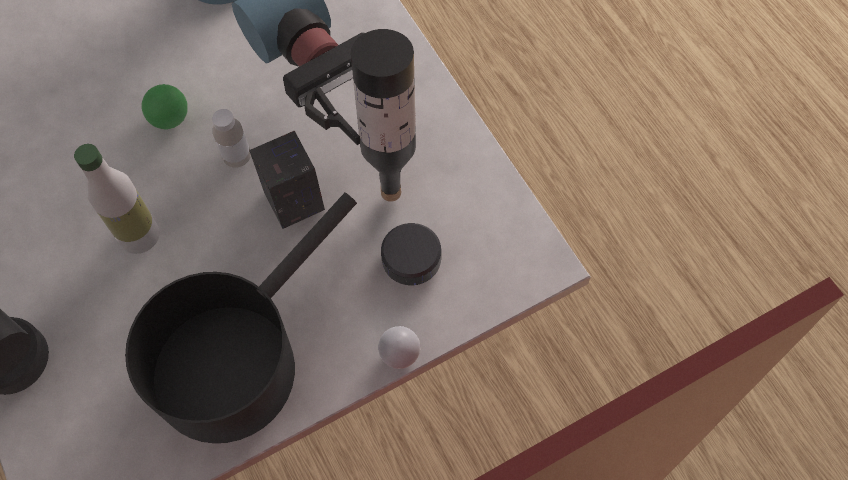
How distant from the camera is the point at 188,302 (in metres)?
1.31

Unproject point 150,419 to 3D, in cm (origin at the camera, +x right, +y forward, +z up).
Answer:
(-36.5, 129.3, -23.9)

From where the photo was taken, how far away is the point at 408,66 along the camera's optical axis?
45.38 inches

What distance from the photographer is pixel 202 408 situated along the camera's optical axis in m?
1.29

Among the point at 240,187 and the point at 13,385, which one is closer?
the point at 13,385

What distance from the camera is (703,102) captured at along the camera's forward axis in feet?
7.34

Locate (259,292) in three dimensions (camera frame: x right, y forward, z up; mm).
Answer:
(-211, 1246, -67)

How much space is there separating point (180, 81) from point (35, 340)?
46.5cm

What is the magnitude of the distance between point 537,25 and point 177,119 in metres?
1.15

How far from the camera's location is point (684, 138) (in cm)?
219.7

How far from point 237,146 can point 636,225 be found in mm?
1015

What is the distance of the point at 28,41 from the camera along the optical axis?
1.57m

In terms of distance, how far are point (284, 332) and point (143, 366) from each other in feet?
0.67

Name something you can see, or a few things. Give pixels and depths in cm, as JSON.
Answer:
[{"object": "box", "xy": [288, 179], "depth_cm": 130.7}, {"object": "bottle", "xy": [385, 104], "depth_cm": 118.7}]

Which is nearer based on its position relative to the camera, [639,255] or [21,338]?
[21,338]

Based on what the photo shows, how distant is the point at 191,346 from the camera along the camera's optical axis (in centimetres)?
133.2

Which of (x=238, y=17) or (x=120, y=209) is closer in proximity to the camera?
(x=120, y=209)

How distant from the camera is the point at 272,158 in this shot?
1321 mm
